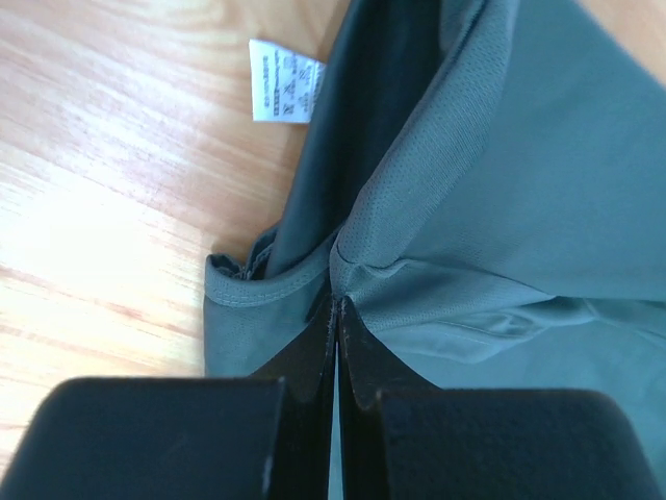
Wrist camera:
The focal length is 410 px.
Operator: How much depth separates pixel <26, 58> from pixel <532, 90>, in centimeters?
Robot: 4.6
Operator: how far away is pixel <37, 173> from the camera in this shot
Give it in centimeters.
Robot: 14.3
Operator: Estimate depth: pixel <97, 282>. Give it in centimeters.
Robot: 16.5
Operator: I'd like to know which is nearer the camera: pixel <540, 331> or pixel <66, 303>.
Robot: pixel <66, 303>
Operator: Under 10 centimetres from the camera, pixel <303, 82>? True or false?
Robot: False.
